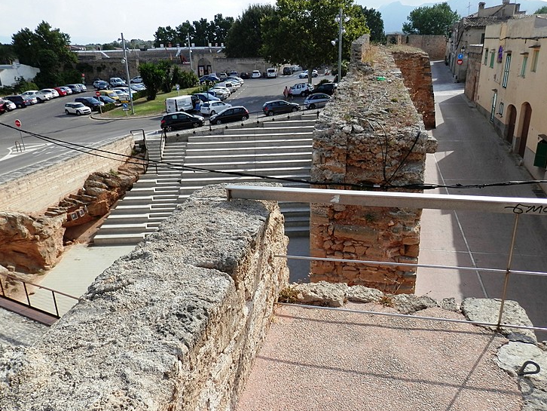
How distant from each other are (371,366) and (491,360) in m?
0.89

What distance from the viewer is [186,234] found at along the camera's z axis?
296 centimetres

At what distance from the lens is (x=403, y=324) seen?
136 inches

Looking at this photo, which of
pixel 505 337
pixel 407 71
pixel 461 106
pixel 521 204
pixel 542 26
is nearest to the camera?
pixel 521 204

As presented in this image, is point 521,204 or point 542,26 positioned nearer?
point 521,204

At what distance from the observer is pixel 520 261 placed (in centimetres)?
1059

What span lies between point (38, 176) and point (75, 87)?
3834 centimetres

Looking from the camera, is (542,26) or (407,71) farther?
(407,71)

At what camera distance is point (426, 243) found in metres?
11.5

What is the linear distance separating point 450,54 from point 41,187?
47.9m

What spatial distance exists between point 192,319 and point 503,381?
2.24m

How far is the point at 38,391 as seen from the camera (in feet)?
5.57

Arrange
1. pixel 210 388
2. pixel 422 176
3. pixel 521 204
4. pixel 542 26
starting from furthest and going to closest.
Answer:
1. pixel 542 26
2. pixel 422 176
3. pixel 521 204
4. pixel 210 388

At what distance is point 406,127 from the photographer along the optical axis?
20.7 feet

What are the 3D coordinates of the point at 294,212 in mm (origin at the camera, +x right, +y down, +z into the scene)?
(758, 251, 15109)

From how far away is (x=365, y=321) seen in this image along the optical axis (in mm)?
3503

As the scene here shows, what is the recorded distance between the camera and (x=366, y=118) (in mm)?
6765

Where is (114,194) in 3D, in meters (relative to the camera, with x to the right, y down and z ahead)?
(-6.82, -0.45, 17.87)

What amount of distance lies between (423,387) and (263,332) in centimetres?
121

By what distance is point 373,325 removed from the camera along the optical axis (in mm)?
3448

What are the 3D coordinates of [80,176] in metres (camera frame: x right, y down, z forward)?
(-7.99, -1.18, 17.25)

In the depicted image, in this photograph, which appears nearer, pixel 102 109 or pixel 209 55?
pixel 102 109

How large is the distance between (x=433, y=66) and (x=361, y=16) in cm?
1734
